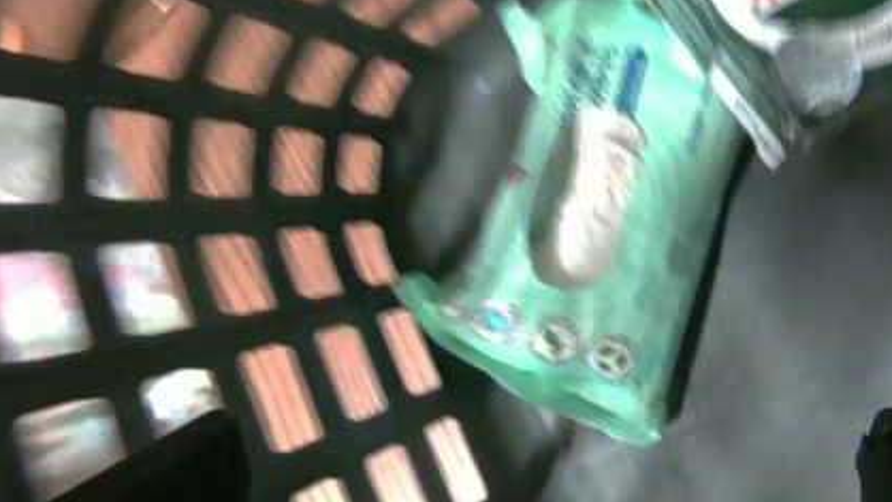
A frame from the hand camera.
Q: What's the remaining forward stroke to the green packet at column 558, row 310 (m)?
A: 0.065 m in the pointing direction.
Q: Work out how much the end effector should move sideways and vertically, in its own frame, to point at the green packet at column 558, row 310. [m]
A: It's 0.004 m right and 0.022 m down.
